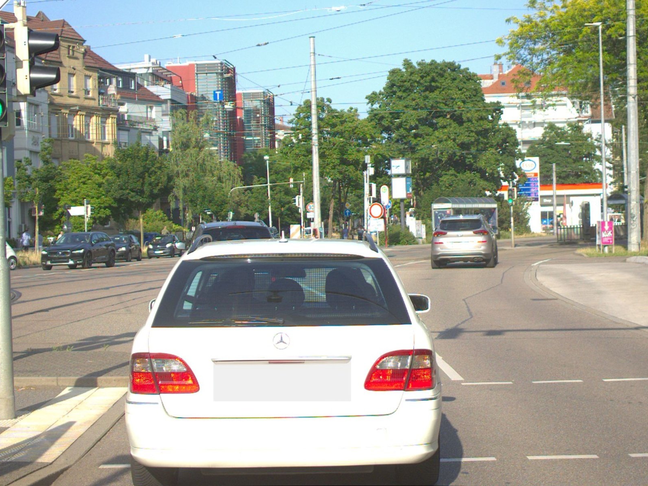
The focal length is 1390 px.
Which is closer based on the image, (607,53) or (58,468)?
(58,468)

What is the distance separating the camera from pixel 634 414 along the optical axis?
36.6ft

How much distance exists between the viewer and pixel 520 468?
350 inches

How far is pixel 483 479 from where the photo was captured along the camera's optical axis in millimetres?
8605

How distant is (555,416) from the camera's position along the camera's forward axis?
11.2 meters

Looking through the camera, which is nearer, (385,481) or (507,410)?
(385,481)

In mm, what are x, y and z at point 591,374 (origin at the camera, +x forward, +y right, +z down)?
(13937, 2696, 1316)

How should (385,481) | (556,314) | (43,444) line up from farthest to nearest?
(556,314) > (43,444) > (385,481)

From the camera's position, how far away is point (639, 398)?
12132mm

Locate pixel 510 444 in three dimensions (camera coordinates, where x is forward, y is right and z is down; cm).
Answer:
(1000, 134, 144)

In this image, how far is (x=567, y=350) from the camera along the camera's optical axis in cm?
1637

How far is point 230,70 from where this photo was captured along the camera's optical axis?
4275 cm

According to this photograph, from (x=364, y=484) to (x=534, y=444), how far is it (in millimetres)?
3138

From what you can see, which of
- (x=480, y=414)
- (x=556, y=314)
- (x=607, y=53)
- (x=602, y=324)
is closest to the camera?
(x=480, y=414)

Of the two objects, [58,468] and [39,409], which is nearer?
[58,468]

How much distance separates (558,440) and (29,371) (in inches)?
233

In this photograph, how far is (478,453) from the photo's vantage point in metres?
9.46

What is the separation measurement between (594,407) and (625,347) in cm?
535

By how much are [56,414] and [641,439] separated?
4.71 meters

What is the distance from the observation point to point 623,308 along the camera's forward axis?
911 inches

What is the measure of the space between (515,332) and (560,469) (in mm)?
10606

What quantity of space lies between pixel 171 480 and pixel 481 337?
1227 centimetres

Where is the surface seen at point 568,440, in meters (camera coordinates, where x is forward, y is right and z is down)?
(9.92, 1.75, 1.41)
